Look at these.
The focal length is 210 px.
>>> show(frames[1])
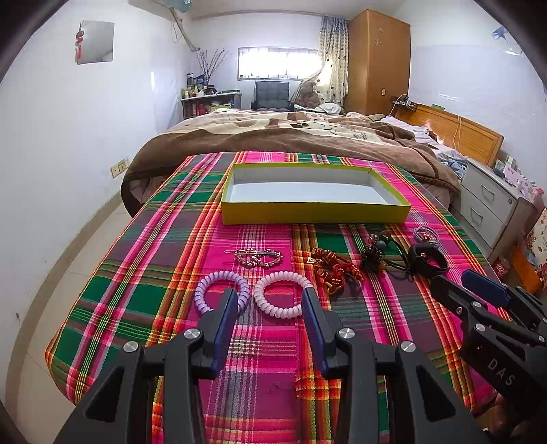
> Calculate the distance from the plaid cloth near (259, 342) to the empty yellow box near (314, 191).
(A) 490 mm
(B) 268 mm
(B) 268 mm
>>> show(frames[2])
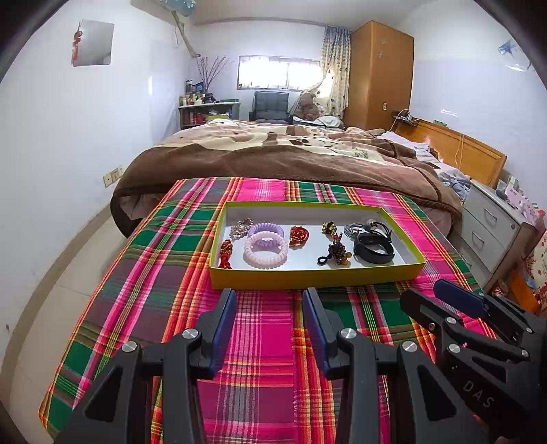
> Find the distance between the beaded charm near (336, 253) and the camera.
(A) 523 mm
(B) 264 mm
(B) 264 mm
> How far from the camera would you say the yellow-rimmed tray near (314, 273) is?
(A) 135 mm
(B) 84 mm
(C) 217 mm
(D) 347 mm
(C) 217 mm
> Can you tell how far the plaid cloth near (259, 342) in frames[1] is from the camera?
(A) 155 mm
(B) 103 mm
(A) 155 mm
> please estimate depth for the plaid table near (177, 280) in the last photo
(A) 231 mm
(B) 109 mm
(A) 231 mm
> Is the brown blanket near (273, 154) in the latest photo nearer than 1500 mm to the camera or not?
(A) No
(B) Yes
(B) Yes
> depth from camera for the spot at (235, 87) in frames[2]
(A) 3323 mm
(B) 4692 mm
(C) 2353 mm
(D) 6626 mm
(C) 2353 mm
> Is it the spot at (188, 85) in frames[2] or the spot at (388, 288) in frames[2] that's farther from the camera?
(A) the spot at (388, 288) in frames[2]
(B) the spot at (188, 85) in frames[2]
(B) the spot at (188, 85) in frames[2]
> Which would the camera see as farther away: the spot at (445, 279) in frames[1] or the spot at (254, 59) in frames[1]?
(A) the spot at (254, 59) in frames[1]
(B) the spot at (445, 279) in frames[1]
(A) the spot at (254, 59) in frames[1]
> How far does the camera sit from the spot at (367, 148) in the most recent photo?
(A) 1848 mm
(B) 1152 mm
(B) 1152 mm
